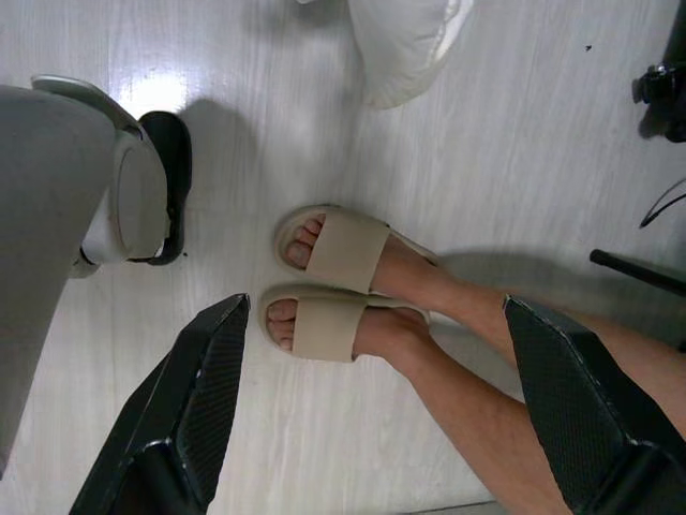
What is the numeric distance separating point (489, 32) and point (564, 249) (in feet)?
1.127

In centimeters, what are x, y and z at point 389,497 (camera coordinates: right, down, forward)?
(8.3, 43.0, 75.3)

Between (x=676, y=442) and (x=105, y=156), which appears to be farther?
(x=105, y=156)

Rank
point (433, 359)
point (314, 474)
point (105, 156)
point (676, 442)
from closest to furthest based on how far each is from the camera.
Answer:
point (676, 442) → point (105, 156) → point (433, 359) → point (314, 474)

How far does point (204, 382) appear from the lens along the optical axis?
0.076 m

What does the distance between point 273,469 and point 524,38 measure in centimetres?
74.0

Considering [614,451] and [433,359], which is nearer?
[614,451]

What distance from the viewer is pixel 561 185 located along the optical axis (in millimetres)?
653

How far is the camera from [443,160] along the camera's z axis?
1.996 feet

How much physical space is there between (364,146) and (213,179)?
0.205 metres

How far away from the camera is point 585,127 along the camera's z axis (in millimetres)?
637

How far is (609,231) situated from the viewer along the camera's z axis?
68.6 cm

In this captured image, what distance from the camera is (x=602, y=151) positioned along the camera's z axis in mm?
650

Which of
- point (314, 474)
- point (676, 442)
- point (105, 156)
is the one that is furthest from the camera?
point (314, 474)

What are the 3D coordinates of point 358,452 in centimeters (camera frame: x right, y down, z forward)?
(2.7, 33.2, 71.4)

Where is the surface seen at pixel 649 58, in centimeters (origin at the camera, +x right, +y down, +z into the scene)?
(44.8, -28.2, 63.0)

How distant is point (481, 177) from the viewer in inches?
24.64

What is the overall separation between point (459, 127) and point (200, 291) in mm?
427

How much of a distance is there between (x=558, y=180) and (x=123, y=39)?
2.030ft

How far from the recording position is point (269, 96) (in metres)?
0.549

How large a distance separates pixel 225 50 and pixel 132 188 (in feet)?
1.087

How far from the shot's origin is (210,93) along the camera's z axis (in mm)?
537

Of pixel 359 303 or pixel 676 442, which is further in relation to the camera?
pixel 359 303
